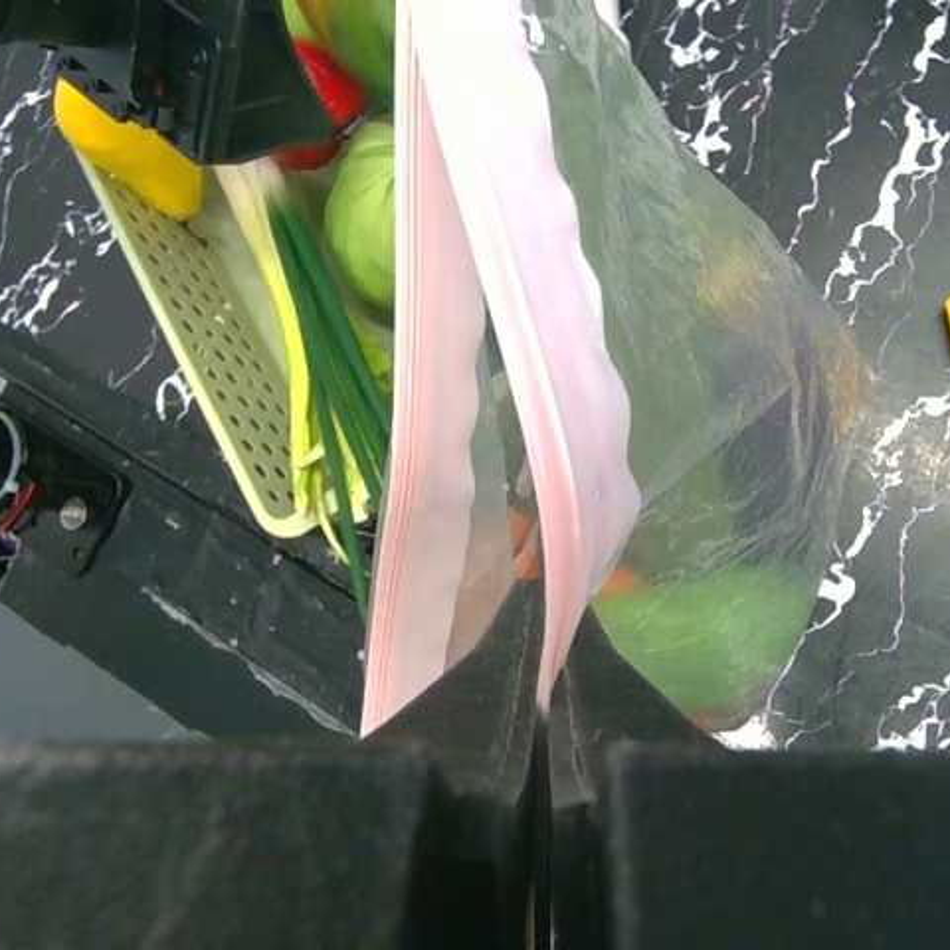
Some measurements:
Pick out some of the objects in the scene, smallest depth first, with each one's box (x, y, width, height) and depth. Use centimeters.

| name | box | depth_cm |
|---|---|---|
| green onion | [265, 182, 125, 436] | 38.0 |
| green cabbage | [323, 121, 73, 186] | 40.2 |
| yellow plastic basket | [83, 162, 234, 376] | 47.5 |

